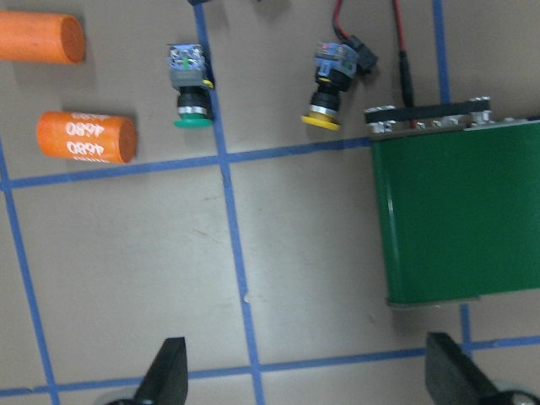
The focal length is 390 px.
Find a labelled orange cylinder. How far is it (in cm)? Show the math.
Position in the image: (68, 135)
Edges: (84, 160), (88, 114)
Apparent size = sqrt((88 - 84)^2 + (160 - 114)^2) = 46 px
Physical size ≈ 4.5 cm
Depth = focal length * physical size / apparent size = 390 * 4.5 / 46 = 38.2 cm
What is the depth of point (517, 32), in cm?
39.4
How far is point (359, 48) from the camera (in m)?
0.388
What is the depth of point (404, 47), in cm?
39.5
